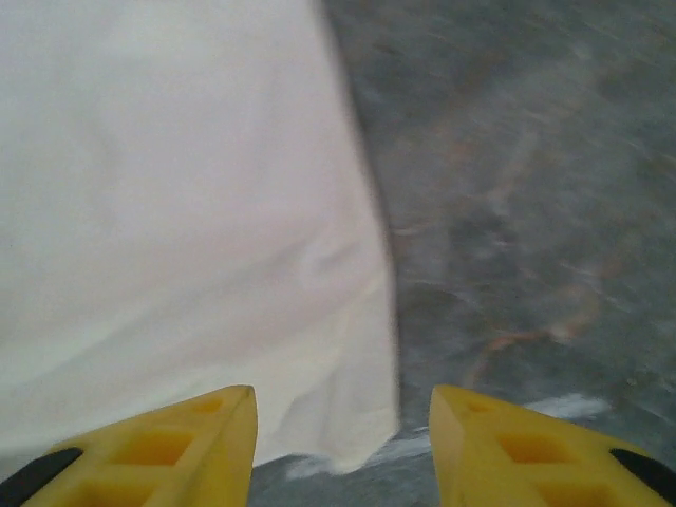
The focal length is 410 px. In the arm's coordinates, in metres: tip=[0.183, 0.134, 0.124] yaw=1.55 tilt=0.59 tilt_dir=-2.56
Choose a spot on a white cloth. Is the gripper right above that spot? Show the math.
White cloth: pixel (193, 240)
Where the gripper would land: (424, 329)
Error right in the image: about -0.129 m
Error up in the image: about 0.043 m
Image right, in the arm's axes = (cos(yaw), sin(yaw)) = (cos(1.55), sin(1.55)) = (0.021, 1.000)
Image up, in the arm's axes = (-sin(yaw), cos(yaw)) = (-1.000, 0.021)
Move = error right * image right + error up * image up = -0.129 * (0.021, 1.000) + 0.043 * (-1.000, 0.021) = (-0.046, -0.128) m
New position = tip + move = (0.183, 0.134) + (-0.046, -0.128) = (0.137, 0.006) m
Length of the move = sqrt((-0.046)^2 + (-0.128)^2) = 0.136 m
Lined up (within 0.02 m)? 0.136 >= 0.02, so no
